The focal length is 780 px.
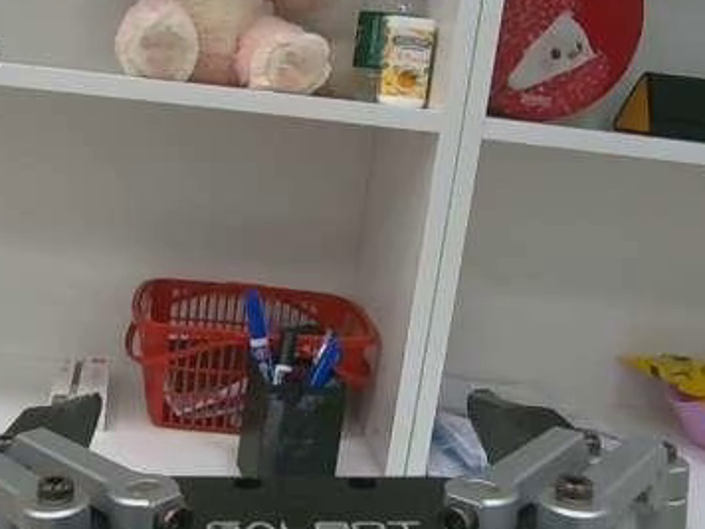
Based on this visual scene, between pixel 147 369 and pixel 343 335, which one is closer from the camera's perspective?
pixel 147 369

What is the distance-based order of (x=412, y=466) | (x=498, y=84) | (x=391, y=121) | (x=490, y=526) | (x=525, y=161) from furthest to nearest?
(x=525, y=161), (x=498, y=84), (x=412, y=466), (x=391, y=121), (x=490, y=526)

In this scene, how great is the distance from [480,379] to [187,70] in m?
0.559

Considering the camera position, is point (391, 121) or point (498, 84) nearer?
point (391, 121)

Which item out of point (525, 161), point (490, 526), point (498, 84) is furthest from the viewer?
point (525, 161)

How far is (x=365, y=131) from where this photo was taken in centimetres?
91.5

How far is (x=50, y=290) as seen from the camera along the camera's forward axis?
0.885 meters

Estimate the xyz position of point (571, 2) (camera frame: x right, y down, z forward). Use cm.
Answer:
(23.0, -27.8, 84.6)

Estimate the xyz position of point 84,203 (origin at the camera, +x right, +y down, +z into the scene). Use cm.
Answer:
(-31.2, -7.1, 86.9)

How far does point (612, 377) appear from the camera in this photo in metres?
1.057

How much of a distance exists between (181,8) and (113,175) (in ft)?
0.910

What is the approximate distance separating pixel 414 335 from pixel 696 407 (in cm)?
40.4

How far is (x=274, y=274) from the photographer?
934mm

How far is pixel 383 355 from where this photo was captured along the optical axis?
0.796m

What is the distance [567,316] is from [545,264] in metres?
0.075

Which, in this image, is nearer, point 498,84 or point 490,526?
point 490,526

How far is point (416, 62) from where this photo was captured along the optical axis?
0.708 m

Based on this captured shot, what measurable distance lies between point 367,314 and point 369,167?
0.177 metres

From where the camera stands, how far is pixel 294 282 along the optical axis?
3.088 feet

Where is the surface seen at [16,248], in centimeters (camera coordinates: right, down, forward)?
(-39.2, -1.8, 86.6)

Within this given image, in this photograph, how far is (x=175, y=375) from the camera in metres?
0.761

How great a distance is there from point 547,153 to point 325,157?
270 millimetres

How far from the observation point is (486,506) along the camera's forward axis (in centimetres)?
13.2
